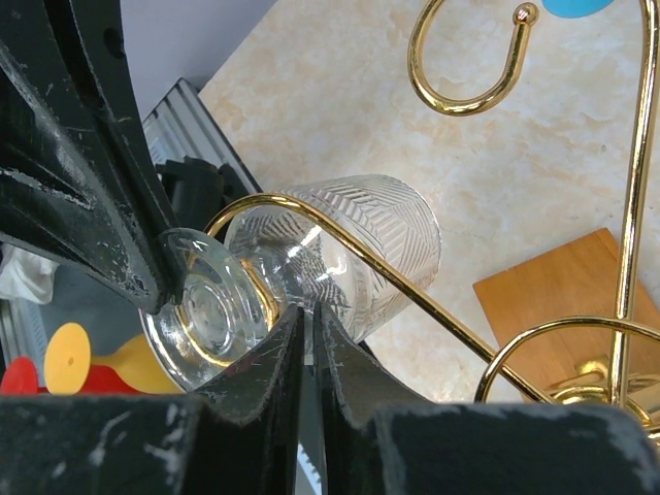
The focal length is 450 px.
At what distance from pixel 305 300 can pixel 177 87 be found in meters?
0.689

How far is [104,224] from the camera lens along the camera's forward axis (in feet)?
0.405

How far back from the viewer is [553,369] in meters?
0.372

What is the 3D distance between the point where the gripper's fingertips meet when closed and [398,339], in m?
0.330

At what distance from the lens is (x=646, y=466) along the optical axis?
1.28 inches

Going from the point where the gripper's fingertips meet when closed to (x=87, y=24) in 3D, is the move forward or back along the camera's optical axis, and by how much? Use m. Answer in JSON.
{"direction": "back", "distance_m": 0.025}

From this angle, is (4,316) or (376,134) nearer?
(376,134)

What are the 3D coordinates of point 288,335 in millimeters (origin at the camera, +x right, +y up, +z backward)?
(-10, -22, -110)

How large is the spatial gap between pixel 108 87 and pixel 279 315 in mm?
84

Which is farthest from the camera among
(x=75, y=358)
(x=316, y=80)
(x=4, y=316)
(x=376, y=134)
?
(x=4, y=316)

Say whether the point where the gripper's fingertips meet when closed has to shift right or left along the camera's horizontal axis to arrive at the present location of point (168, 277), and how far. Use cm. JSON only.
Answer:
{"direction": "left", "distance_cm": 4.2}

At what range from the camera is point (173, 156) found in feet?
2.266

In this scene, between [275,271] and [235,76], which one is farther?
[235,76]

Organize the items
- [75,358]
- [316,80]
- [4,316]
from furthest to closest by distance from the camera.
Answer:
[4,316] → [316,80] → [75,358]

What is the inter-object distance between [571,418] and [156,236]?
125 millimetres

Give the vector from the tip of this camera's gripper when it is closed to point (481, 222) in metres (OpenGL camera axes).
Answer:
(0.157, 0.046, -0.296)

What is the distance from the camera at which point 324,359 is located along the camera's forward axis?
9.8 cm

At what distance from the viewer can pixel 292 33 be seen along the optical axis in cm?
62.7

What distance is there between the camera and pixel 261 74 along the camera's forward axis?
0.641 meters

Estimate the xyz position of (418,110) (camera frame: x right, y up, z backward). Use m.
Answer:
(0.099, 0.154, -0.505)

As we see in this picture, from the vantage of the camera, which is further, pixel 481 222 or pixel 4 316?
pixel 4 316

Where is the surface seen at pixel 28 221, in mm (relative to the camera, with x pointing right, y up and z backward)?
(-93, 8, -134)

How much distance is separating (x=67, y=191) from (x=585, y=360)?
0.383 m

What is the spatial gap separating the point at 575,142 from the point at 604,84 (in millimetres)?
60

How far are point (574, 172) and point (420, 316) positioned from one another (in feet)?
0.646

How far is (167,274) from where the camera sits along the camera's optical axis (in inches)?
5.27

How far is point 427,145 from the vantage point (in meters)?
0.490
